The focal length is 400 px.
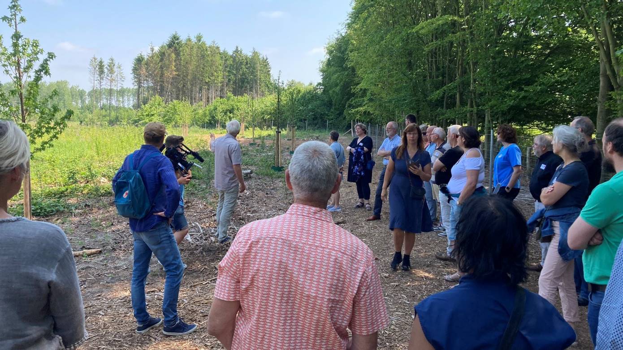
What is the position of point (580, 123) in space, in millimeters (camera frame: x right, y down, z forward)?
(2950, -563, 4352)

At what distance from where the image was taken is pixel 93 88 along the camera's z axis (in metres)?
72.8

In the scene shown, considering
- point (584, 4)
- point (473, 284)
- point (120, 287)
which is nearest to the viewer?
point (473, 284)

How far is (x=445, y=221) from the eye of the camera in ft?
19.5

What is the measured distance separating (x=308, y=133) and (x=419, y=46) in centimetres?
2580

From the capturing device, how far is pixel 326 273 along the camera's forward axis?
159 centimetres

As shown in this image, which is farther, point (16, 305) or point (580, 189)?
point (580, 189)

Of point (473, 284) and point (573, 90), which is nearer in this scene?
point (473, 284)

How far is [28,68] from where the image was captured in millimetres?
6398

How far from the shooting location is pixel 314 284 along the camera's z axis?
1589 millimetres

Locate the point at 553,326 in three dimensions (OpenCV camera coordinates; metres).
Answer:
(0.87, 0.54, 1.42)

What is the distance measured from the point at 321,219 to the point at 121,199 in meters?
2.48

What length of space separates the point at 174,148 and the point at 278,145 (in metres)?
8.71

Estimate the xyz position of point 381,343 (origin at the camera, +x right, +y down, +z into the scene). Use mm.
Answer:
(657, 1596, 3738)

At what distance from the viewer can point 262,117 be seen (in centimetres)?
3938

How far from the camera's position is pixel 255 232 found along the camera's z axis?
5.45 ft

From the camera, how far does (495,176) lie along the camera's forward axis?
5.76 m

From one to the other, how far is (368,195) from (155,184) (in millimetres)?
6288

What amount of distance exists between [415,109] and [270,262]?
17007mm

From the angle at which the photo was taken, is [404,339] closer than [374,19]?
Yes

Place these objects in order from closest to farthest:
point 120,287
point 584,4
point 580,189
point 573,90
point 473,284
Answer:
point 473,284 → point 580,189 → point 120,287 → point 584,4 → point 573,90

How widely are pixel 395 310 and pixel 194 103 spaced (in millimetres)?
68681

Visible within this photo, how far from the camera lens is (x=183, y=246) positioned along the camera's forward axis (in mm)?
6387
